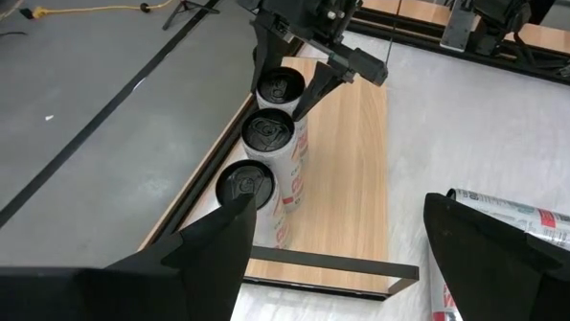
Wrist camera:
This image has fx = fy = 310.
Q1. Suppose this picture is shown in a mirrored, selfie-style preview. Does the silver peach-flavoured can at column 552, row 226 appear on the right or left side of the white canned beverage at column 266, row 129?
A) left
B) right
A1. A) left

Q2. The arm nudges the white canned beverage at column 266, row 129 directly toward the silver peach-flavoured can at column 552, row 226. In which image direction does the white canned beverage at column 266, row 129 move, left or right?
A) right
B) left
A2. A) right

Q3. Which side of the photo, bottom or top, should a crop start from so that the white canned beverage at column 266, row 129 disappears before the silver peach-flavoured can at column 552, row 226?
A) top
B) bottom
A3. A) top

